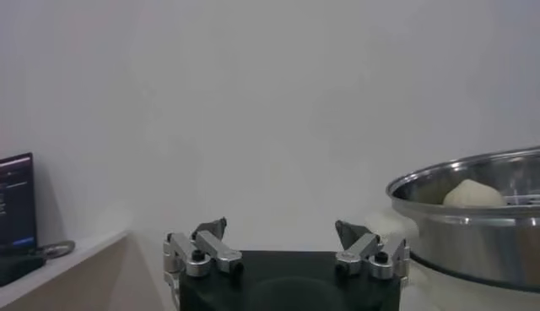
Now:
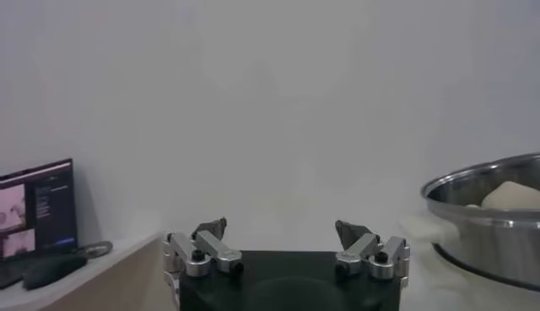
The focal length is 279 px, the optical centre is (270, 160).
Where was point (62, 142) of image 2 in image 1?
[20, 135]
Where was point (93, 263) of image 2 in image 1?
[52, 263]
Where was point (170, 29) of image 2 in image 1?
[141, 19]
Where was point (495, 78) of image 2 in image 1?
[460, 81]
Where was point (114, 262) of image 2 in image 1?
[76, 262]
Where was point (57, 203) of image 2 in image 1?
[15, 200]
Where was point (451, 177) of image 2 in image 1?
[416, 176]
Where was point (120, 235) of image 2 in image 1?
[84, 234]
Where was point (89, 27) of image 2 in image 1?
[51, 12]
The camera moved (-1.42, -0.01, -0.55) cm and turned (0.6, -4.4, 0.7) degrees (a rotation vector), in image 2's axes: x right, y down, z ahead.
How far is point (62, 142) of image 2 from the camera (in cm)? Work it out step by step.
In image 1: (20, 135)
Lens distortion: small
Without the rotation = (20, 135) rotated by (-0.6, 4.4, -0.7) degrees = (56, 142)
Shift in x = 56 - 62 = -6 px, too small to triangulate
Estimated depth ≈ 84.6 cm
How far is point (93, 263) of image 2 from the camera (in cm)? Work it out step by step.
In image 1: (52, 263)
Lens distortion: small
Without the rotation = (52, 263) rotated by (-0.6, 4.4, -0.7) degrees = (85, 263)
Shift in x = 85 - 93 = -8 px, too small to triangulate
Estimated depth ≈ 59.7 cm
